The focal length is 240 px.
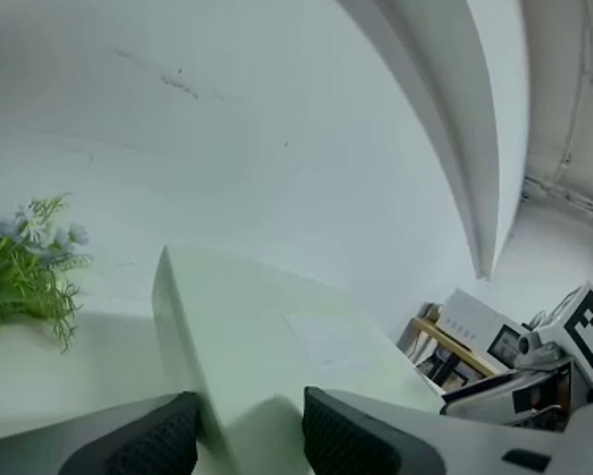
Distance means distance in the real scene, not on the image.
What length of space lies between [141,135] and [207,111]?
89 millimetres

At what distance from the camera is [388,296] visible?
2.913 feet

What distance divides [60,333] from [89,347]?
0.113 ft

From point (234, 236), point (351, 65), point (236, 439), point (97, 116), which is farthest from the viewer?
point (351, 65)

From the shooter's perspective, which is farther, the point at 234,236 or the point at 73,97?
the point at 234,236

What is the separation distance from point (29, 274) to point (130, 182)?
152mm

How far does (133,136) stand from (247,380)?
27.7 cm

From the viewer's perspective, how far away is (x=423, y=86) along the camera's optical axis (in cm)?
59.6

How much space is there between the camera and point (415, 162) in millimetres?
680

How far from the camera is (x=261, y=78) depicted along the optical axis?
1.016ft

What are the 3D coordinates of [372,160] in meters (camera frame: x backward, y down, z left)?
(-0.536, -0.172, -0.171)

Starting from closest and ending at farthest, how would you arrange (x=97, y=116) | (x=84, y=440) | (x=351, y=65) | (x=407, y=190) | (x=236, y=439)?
(x=84, y=440)
(x=236, y=439)
(x=97, y=116)
(x=351, y=65)
(x=407, y=190)

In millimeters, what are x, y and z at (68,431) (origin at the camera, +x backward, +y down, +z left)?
(-40, 63, 73)

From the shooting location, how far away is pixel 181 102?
25.1 cm

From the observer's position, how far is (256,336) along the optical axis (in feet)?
0.419

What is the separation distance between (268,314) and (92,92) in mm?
287

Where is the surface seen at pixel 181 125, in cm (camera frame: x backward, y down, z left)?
(-26.0, -14.1, 13.4)

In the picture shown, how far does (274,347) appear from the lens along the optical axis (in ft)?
0.424

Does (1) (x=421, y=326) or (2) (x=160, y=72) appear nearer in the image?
(2) (x=160, y=72)

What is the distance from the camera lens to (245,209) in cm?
35.9

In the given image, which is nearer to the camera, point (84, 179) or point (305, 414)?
point (305, 414)

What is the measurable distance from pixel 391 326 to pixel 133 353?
3.685 feet

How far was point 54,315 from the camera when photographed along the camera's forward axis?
0.149 m
